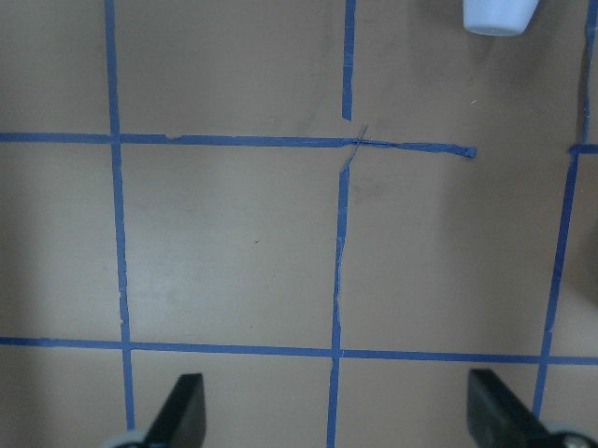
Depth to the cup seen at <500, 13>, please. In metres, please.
0.378 metres

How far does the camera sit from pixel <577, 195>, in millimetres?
463 millimetres

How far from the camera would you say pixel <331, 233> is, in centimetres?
48.0 centimetres

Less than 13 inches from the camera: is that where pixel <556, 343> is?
Nope

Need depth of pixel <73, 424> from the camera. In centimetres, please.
53.9 centimetres

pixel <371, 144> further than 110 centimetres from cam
Nope

